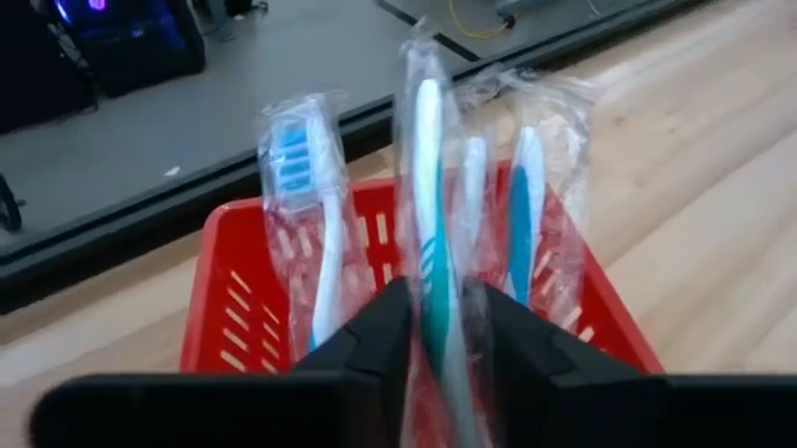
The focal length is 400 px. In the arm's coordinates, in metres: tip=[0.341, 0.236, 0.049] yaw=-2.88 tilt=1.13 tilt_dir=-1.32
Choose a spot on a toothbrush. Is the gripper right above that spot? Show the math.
Toothbrush: at (527, 187)
Spot straight below the gripper: (439, 298)
Gap right in the image ≈ 0.028 m
Gap up in the image ≈ 0.032 m
Image right, in the arm's axes = (cos(yaw), sin(yaw)) = (cos(-2.88), sin(-2.88)) = (-0.966, -0.259)
Image up, in the arm's axes = (-sin(yaw), cos(yaw)) = (0.259, -0.966)
Move = gap right × image right + gap up × image up = 0.028 × (-0.966, -0.259) + 0.032 × (0.259, -0.966) = (-0.019, -0.038) m
New position = tip + move = (0.341, 0.236) + (-0.019, -0.038) = (0.322, 0.198) m
Length of the move = √((-0.019)² + (-0.038)²) = 0.042 m
Lined up (within 0.02 m)? 0.042 ≥ 0.02, so no
